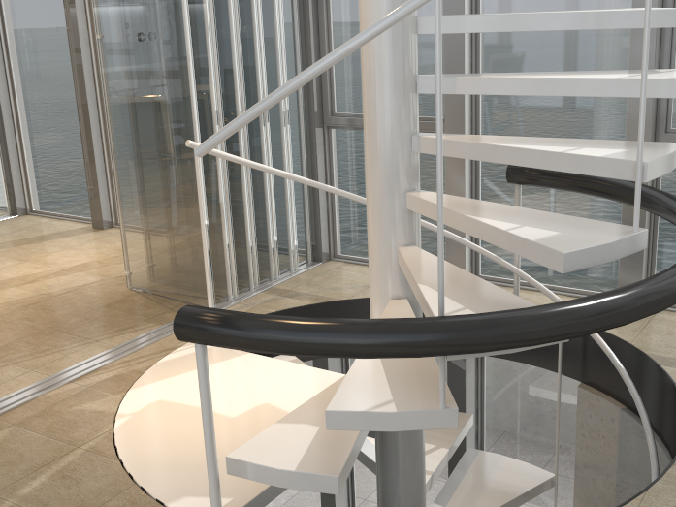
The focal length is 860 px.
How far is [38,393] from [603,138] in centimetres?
273

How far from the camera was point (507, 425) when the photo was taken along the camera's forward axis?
4796mm

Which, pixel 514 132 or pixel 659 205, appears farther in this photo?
pixel 514 132

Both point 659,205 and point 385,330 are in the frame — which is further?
point 659,205

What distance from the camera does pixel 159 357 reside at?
3.78m

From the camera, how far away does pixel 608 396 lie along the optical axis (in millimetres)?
3851

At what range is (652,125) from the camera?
3767 millimetres

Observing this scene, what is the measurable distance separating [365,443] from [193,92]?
1778 mm

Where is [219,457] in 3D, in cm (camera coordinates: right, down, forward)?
(-40, 69, 292)

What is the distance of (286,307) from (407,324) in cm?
225

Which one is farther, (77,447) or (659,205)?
(659,205)

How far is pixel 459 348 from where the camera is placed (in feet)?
6.89

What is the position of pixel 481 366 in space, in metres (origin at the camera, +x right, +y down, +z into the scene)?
(0.80, 0.64, 4.79)

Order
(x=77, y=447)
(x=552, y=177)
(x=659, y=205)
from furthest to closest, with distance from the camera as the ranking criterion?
(x=552, y=177) → (x=659, y=205) → (x=77, y=447)

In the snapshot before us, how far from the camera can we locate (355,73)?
467 centimetres

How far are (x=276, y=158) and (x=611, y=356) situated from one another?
2.06m

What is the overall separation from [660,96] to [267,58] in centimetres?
242

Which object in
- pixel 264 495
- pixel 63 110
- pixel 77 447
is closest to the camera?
pixel 264 495

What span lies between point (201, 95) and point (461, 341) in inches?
97.6

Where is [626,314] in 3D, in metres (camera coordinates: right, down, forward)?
(0.75, 0.16, 2.22)

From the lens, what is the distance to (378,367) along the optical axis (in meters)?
2.58

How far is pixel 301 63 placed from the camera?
4.67 meters

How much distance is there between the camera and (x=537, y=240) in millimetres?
2380
